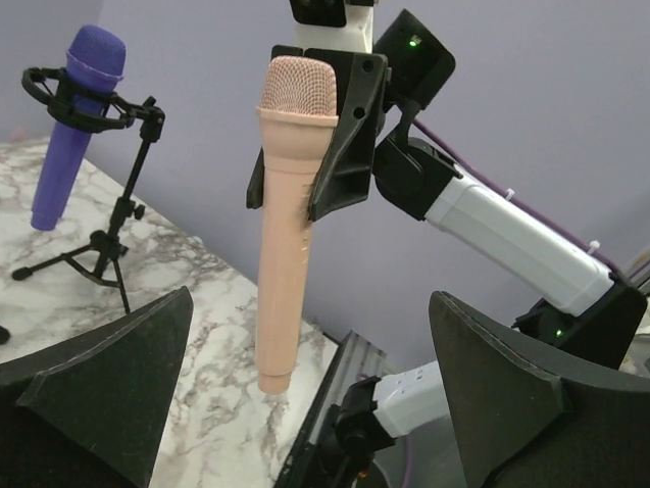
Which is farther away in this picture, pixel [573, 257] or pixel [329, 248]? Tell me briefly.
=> Pixel [329, 248], by depth.
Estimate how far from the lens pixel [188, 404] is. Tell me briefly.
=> About 53.3 centimetres.
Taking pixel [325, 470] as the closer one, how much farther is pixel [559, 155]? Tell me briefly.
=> 8.4 centimetres, approximately.
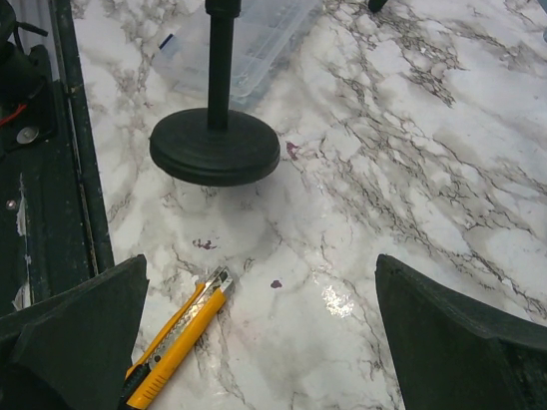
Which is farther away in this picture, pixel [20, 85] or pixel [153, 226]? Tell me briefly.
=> Pixel [20, 85], by depth.
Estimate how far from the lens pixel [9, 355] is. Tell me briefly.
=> About 7.3 centimetres.
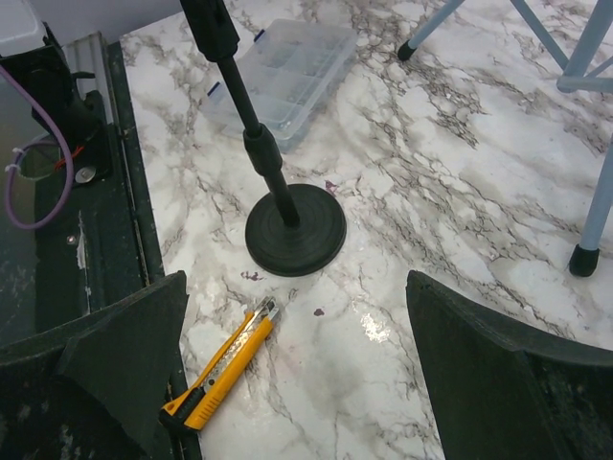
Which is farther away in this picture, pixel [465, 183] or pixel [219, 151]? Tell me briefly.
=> Pixel [219, 151], by depth.
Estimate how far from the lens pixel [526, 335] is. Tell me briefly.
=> About 8.2 centimetres.
